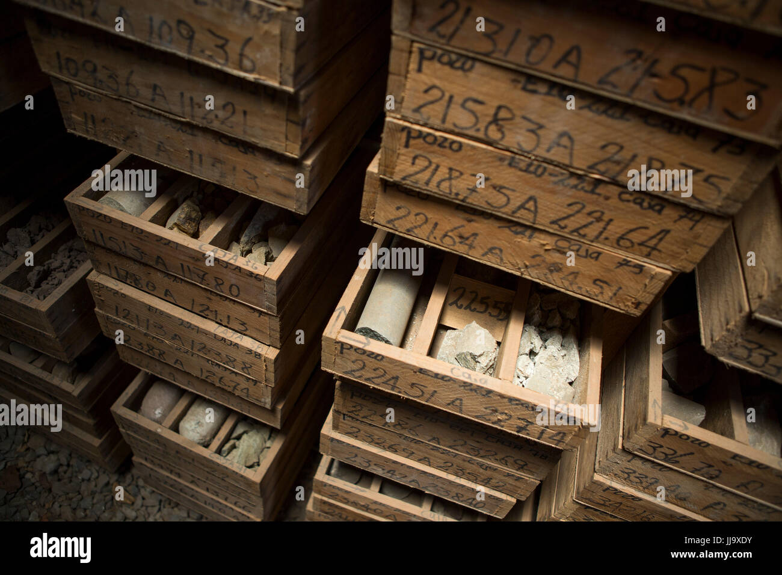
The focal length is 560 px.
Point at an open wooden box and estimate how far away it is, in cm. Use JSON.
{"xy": [230, 269], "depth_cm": 63.1}
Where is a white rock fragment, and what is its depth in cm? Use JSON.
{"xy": [470, 348], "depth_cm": 62.9}
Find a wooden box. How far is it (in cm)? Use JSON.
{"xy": [198, 80], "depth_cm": 52.8}
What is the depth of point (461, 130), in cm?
49.5
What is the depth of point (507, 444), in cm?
63.5
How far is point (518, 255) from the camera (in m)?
0.56
